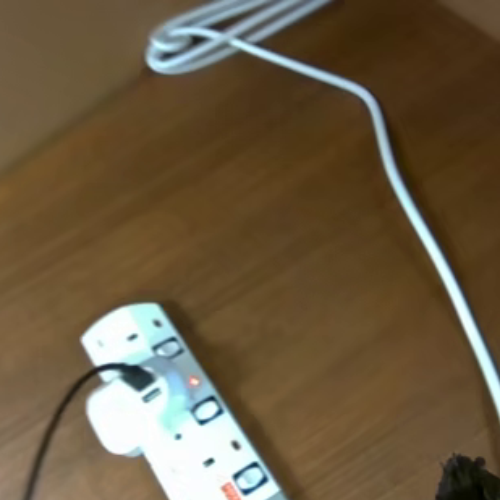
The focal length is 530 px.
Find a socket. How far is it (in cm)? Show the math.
Position in the image: (214, 470)
Edge pixels: (153, 474), (237, 419)
Size in pixels = sqrt((237 - 153)^2 + (474 - 419)^2) = 100 px
Real size ≈ 6.9 cm
Distance = focal length * real size / size in pixels = 530 * 6.9 / 100 = 36.6 cm
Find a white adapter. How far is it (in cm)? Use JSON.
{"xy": [117, 411], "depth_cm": 34.8}
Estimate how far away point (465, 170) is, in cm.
41.6
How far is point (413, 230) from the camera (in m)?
0.408
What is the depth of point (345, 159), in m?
0.446
